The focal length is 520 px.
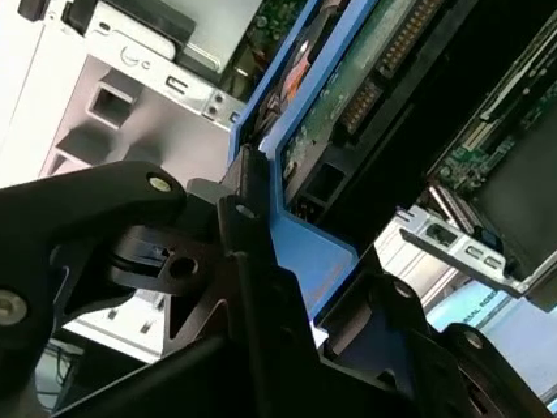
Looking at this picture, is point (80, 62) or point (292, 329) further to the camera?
point (80, 62)

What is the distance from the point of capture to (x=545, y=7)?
0.399ft

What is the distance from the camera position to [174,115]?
17.52 inches

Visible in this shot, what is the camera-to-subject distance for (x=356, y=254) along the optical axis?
138mm

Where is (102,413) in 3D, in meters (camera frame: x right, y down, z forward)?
(-0.023, 0.026, 0.064)

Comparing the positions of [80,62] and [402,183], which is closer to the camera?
[402,183]

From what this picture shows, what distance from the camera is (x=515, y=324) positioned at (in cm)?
52.8

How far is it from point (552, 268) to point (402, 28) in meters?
0.262

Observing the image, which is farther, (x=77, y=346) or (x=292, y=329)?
(x=77, y=346)

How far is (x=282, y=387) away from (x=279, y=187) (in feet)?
0.266

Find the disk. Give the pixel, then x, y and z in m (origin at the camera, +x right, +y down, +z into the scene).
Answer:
[402,42], at (0.030, -0.040, 0.128)

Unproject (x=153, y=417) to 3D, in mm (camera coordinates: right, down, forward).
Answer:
(-17, 28, 67)

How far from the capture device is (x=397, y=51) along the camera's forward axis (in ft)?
0.423

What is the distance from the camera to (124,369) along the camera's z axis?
1.311m

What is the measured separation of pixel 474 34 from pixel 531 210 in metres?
0.293

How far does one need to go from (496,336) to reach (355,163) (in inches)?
18.33

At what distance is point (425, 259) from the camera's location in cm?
52.3

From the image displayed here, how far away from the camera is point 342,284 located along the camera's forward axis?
0.140 m
